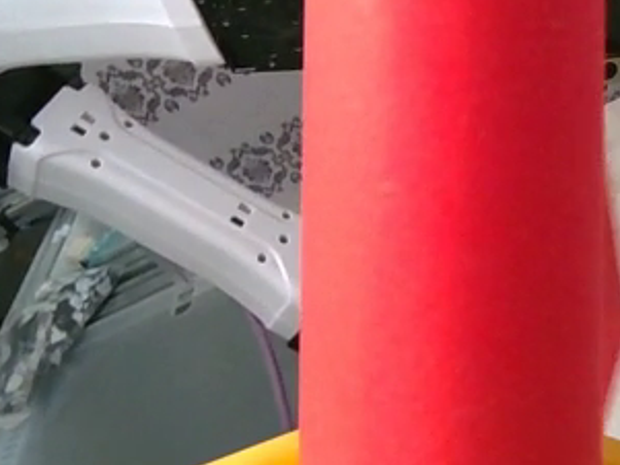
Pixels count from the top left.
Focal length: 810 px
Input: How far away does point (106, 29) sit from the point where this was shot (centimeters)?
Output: About 37.3cm
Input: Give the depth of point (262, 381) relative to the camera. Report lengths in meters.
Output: About 0.718m
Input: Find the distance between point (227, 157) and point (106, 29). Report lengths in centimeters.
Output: About 46.6cm
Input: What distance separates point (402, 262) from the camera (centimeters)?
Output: About 4.7cm
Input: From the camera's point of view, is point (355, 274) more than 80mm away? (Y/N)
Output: N
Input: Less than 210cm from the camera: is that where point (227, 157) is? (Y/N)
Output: Y
